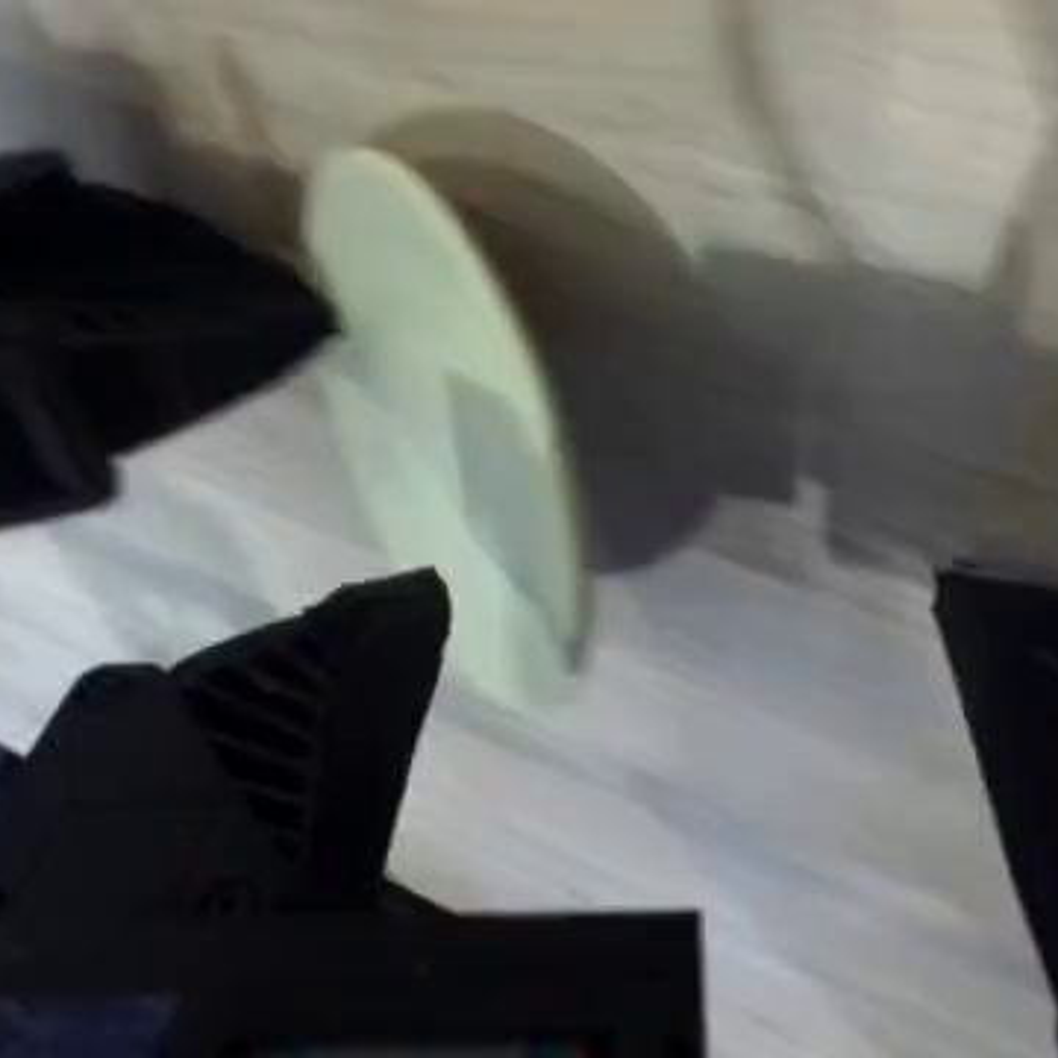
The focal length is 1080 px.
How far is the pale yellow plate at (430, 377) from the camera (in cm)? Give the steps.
Actual span ≈ 11.4 cm
Edges: (355, 151), (540, 705)
Span in the image = √((540 - 355)² + (705 - 151)²) = 584 px
Depth = focal length × actual span / span in the image = 1080 × 11.4 / 584 = 21.1 cm
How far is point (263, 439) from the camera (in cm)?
29.5
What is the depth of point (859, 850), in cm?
28.6
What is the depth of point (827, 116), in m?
0.172
